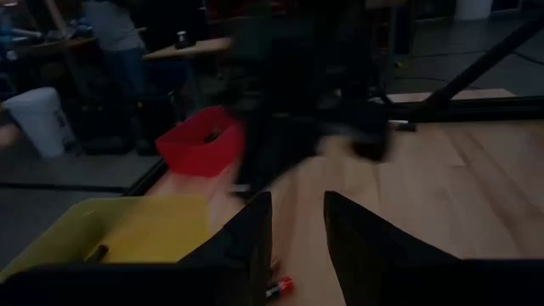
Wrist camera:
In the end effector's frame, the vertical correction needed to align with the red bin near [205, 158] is 11 centimetres down.
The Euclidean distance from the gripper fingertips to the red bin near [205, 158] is 40 centimetres.
